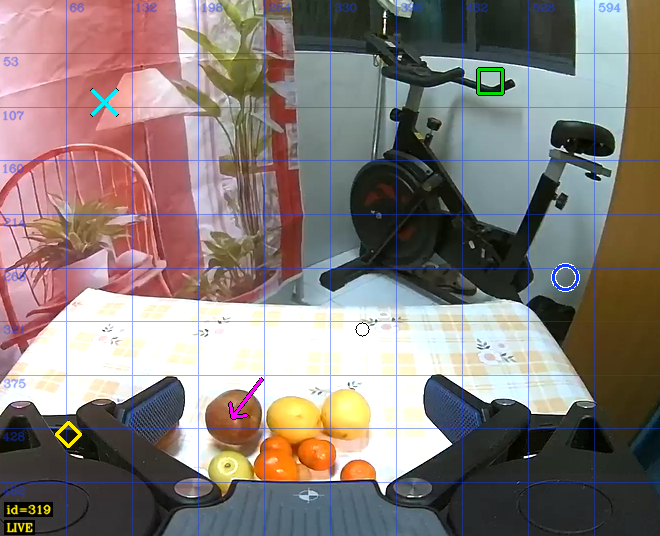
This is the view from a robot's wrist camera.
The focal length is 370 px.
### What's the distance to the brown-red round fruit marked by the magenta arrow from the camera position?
approximately 370 millimetres

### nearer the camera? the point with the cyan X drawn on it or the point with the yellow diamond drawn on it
the point with the yellow diamond drawn on it

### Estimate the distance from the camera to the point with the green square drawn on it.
approximately 1239 millimetres

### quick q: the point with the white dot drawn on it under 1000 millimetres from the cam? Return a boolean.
true

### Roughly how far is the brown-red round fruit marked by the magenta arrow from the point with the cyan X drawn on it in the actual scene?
approximately 676 millimetres

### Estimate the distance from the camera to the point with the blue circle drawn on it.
approximately 1249 millimetres

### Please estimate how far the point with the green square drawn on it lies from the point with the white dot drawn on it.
approximately 1214 millimetres

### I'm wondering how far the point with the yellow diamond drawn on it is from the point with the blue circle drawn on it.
approximately 1541 millimetres

